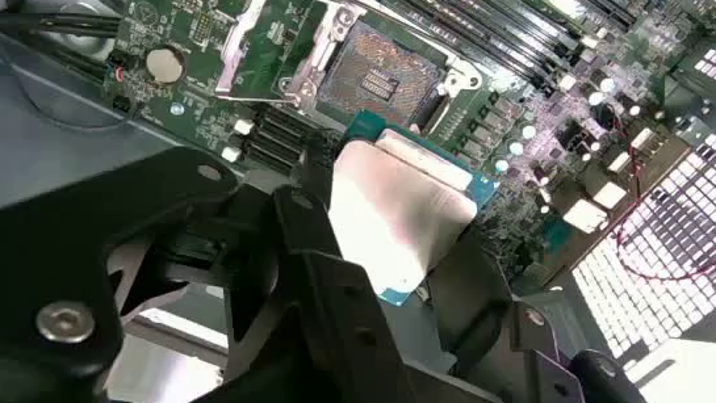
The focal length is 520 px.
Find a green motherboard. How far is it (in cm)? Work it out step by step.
Location: (522, 47)
Opposite edges: (116, 106), (662, 106)
Span in the image = 662 - 116 = 546 px
Real span: about 32.4 cm
Depth = focal length * real span / span in the image = 520 * 32.4 / 546 = 30.9 cm
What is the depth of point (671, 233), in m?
0.361
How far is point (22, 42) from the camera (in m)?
0.310
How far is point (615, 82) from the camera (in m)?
0.301
